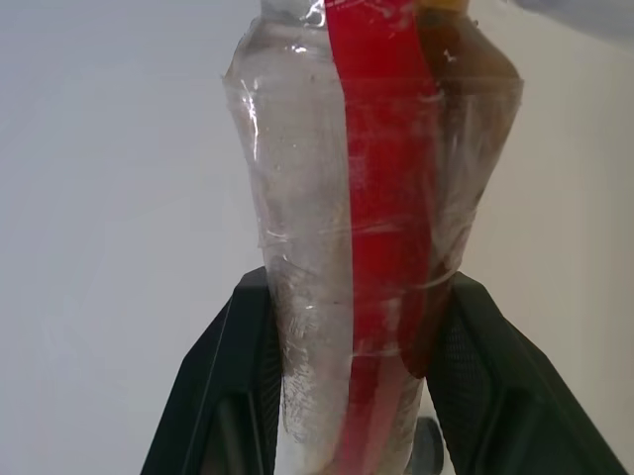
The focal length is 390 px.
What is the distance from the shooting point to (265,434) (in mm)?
69

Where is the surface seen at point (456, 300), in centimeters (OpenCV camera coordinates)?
(2.6, 1.2, 7.3)

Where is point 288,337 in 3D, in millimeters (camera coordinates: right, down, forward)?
(-6, 19, 75)

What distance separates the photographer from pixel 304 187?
62 mm

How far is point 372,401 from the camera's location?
0.259ft

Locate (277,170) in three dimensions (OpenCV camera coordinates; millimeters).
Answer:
(-7, -11, 64)

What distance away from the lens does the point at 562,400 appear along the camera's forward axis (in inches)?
2.44

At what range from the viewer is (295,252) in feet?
0.215

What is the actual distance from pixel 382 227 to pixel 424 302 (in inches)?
0.67

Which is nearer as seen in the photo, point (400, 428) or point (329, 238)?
point (329, 238)

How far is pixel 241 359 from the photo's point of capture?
2.46 inches

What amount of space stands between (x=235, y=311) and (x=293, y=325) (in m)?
0.011

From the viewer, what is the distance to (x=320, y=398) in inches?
3.17

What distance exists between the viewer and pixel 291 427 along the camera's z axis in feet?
0.317

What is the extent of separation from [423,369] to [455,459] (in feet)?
0.057

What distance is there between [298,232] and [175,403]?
33 millimetres

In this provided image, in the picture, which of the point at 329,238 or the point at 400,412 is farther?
the point at 400,412

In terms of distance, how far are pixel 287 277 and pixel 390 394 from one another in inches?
1.34

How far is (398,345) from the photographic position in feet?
0.236

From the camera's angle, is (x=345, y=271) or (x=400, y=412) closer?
(x=345, y=271)
